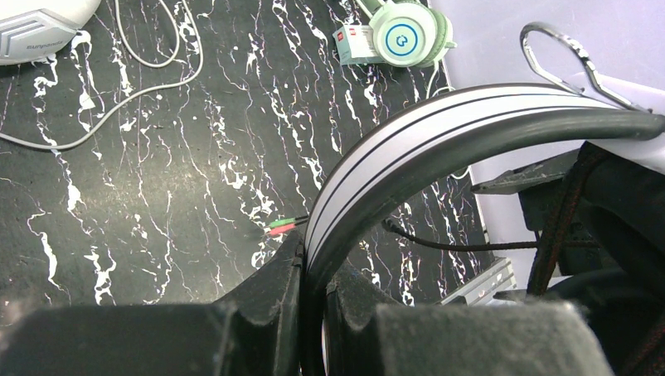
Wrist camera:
1. If I'm looking through this camera, how far away is the spot at 294,105?
562 mm.
2. Distance of the spot at 218,10 from the lens?
506 mm.
3. Depth of the spot at 393,142 from the viewer?
97 mm.
